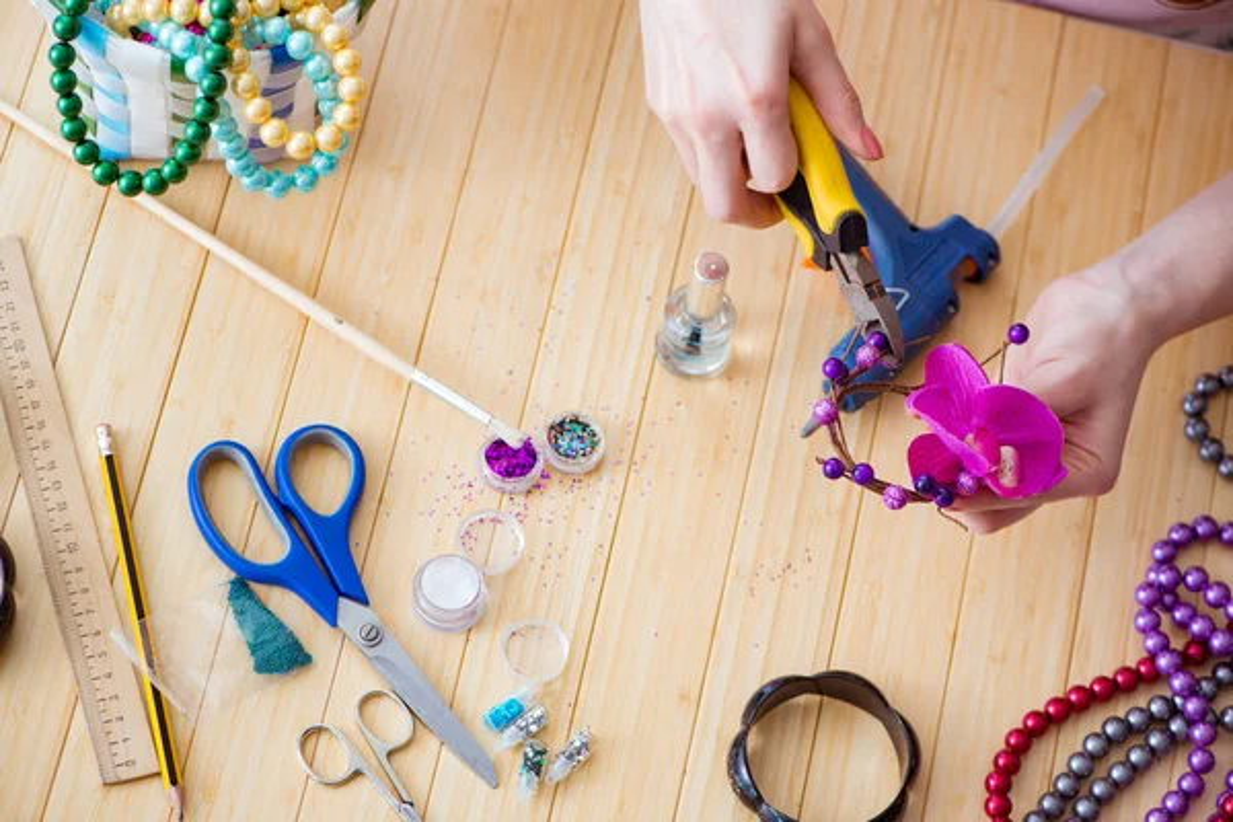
Input: Sanity check: how long is the beaded bracelet being made at (x=956, y=426) really? Answer in centimetres.
Output: Approximately 9.9 cm
Input: Before I do anything, I need to know how wide the small glass bottle is. Answer in centimetres.
Output: Approximately 3.4 cm
Input: I want to know how far the beaded bracelet being made at (x=956, y=426) is from the small glass bottle at (x=699, y=321). Answer in centimetres.
Output: Approximately 23.6 cm
Input: I want to know how far the small glass bottle is from the camera. Answer in centimetres.
Output: Approximately 106.3 cm
